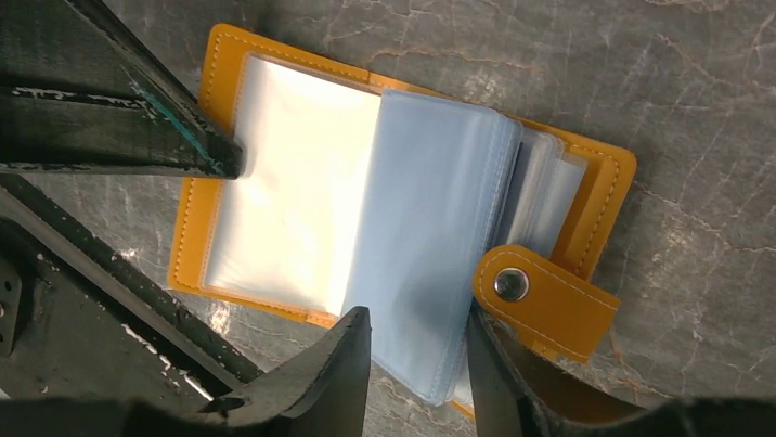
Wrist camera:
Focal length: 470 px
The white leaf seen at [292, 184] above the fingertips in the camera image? yes
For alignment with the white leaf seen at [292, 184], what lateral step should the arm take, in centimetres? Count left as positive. 5.0
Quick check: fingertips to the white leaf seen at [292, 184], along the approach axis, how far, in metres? 0.057
